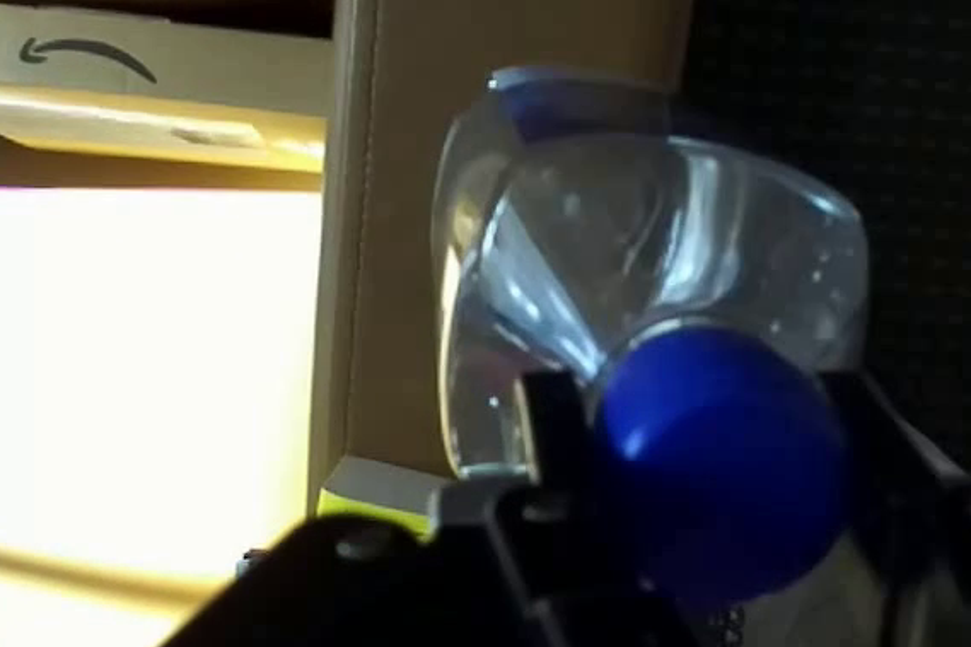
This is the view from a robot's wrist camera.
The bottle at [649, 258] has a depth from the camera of 7.2 inches.
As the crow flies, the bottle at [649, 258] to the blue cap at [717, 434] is 1.8 inches.
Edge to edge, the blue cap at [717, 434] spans 1.1 inches.
